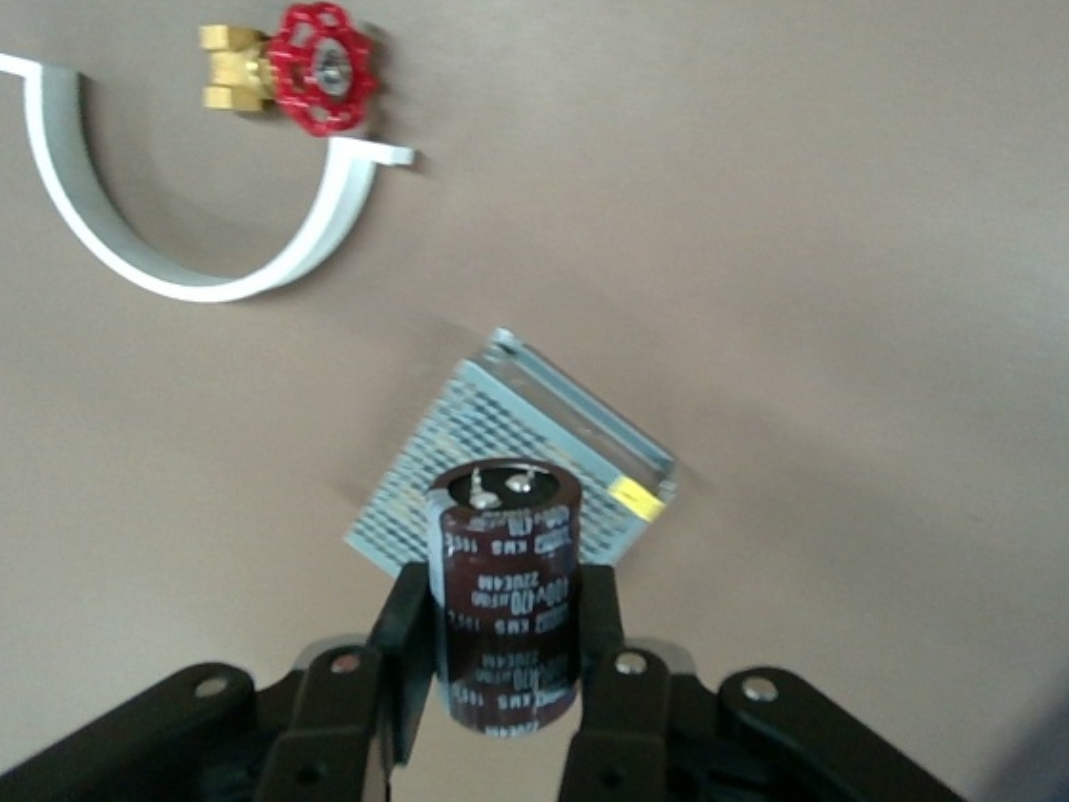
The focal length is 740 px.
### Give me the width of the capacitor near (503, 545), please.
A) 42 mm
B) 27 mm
B

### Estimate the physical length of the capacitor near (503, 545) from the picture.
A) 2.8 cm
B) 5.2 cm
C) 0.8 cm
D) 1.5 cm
B

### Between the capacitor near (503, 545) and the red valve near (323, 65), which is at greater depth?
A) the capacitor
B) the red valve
B

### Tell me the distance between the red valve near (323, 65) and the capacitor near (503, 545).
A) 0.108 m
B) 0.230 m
B

